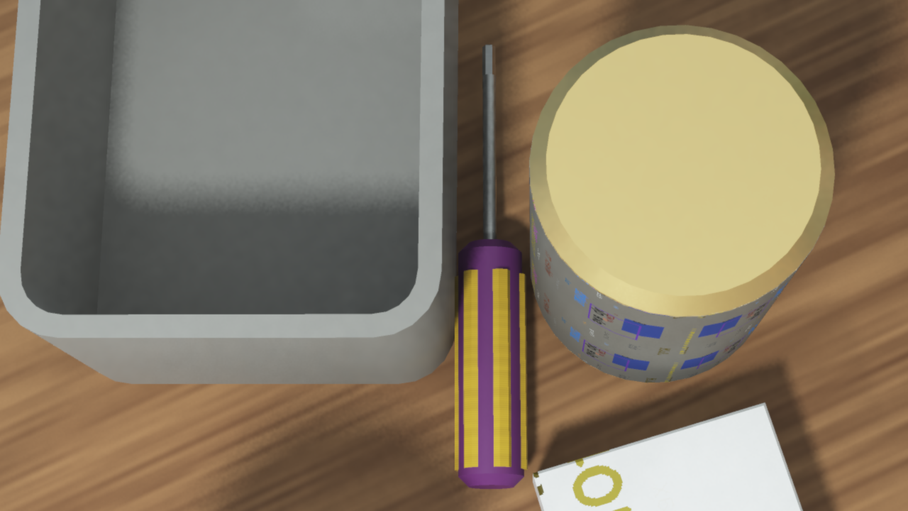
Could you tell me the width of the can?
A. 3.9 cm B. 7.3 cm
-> B.
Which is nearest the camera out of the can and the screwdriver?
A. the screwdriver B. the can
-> B.
